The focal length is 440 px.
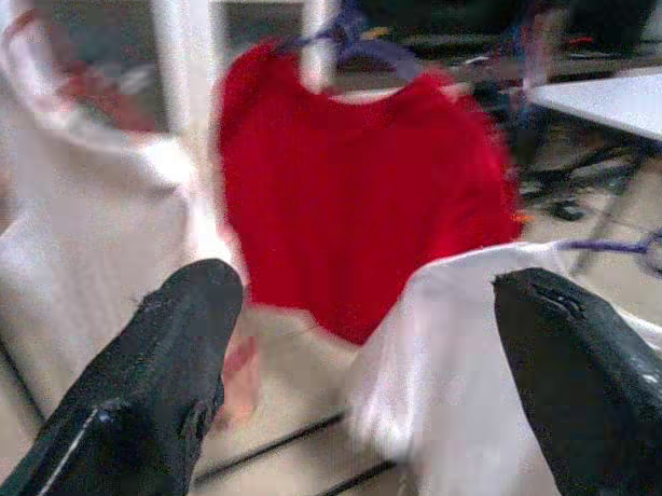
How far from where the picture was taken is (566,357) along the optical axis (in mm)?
73

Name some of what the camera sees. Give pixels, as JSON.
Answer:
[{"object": "red shirt", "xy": [349, 196]}]

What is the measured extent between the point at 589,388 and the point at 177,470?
6.6 cm

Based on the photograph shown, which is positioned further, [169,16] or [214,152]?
[169,16]

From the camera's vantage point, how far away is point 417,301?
40.5 cm

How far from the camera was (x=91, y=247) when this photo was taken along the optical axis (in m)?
0.41

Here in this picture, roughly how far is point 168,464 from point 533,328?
6.8 centimetres

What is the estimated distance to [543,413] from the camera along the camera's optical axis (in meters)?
0.08

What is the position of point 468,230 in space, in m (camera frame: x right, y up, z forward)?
(0.155, 0.020, 0.492)

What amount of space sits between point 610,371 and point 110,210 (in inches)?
15.05

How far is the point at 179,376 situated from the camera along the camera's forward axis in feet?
0.22

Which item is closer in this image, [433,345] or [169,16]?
[433,345]

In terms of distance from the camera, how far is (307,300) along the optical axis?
0.63m

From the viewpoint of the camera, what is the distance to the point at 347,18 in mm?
424

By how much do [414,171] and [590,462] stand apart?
43.3 centimetres

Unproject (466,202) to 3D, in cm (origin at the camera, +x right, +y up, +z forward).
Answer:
(14.9, 5.0, 47.9)

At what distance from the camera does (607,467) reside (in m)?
0.07

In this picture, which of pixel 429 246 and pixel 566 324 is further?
pixel 429 246
